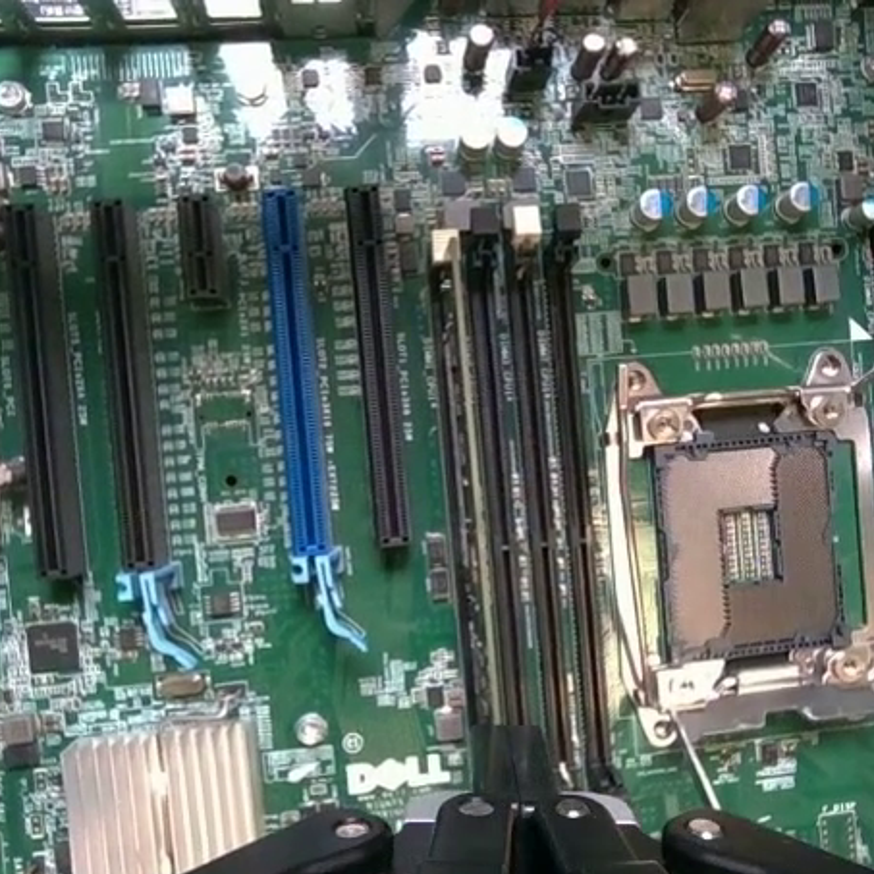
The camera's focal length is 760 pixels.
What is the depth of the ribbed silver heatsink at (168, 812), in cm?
18.0
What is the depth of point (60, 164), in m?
0.189
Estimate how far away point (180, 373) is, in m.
0.192
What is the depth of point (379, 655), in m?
0.197
